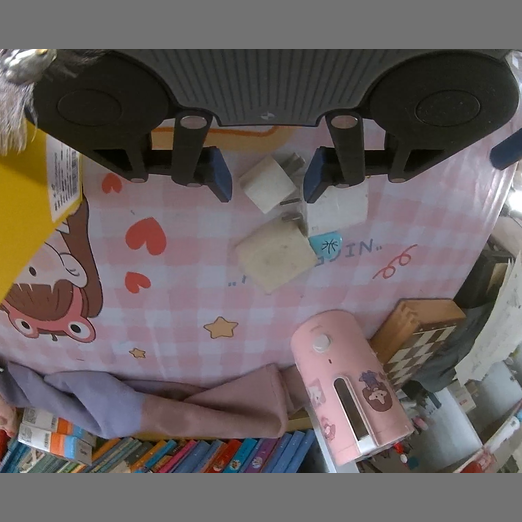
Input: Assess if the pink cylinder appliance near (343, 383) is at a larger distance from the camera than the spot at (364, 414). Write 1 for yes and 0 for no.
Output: 1
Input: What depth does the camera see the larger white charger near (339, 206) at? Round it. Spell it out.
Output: eighteen centimetres
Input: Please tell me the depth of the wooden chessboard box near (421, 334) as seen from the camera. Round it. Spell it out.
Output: twenty-eight centimetres
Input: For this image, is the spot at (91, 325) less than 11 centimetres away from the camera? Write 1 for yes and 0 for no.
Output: 0
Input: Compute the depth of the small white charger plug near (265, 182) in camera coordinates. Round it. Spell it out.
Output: sixteen centimetres
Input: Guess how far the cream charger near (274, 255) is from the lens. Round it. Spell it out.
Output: nineteen centimetres
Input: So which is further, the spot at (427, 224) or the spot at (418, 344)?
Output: the spot at (418, 344)
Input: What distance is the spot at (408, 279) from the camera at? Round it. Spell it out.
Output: twenty-nine centimetres
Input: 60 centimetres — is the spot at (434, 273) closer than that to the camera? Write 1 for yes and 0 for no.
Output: 1
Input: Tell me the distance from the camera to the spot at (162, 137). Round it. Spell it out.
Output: fourteen centimetres
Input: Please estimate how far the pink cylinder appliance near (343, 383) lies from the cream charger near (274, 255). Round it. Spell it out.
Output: thirteen centimetres
